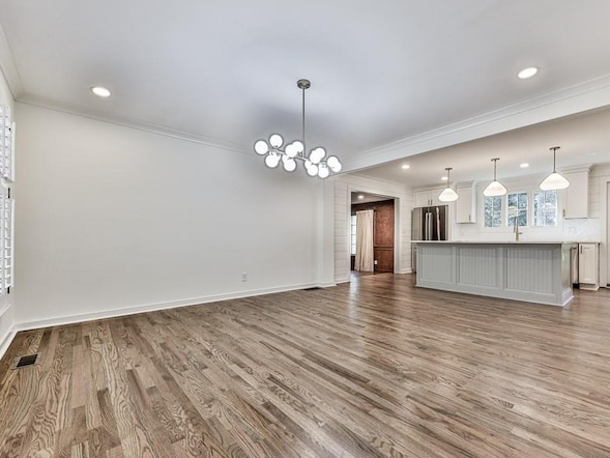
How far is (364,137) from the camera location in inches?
189

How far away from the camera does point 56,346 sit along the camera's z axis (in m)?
2.78

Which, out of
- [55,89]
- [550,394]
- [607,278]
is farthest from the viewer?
[607,278]

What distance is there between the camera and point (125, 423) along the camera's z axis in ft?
5.40

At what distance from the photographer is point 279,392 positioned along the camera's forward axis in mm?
2021

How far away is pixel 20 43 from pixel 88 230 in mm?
2097

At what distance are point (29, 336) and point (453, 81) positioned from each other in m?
5.37

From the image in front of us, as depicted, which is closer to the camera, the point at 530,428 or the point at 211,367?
the point at 530,428

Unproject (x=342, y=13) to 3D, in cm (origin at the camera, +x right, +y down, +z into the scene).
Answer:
(28, -162, 218)

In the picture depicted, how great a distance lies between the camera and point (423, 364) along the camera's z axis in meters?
2.50

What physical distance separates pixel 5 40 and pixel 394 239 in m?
8.79

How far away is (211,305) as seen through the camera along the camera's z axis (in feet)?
15.0

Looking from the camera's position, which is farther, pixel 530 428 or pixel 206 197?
pixel 206 197

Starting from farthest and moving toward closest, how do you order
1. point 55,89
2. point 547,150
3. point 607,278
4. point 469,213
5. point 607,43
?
point 469,213 → point 607,278 → point 547,150 → point 55,89 → point 607,43

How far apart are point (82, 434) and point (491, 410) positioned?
2434mm

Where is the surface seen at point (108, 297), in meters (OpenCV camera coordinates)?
(-2.68, 0.94, 3.80)

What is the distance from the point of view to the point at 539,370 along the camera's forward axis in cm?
242

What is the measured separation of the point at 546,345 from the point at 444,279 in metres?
3.26

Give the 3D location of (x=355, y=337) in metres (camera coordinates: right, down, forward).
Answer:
(0.55, 1.19, 3.16)

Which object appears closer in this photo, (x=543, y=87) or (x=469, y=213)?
(x=543, y=87)

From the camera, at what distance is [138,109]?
369cm

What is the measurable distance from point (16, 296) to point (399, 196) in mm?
8545

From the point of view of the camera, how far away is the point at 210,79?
3.02 metres
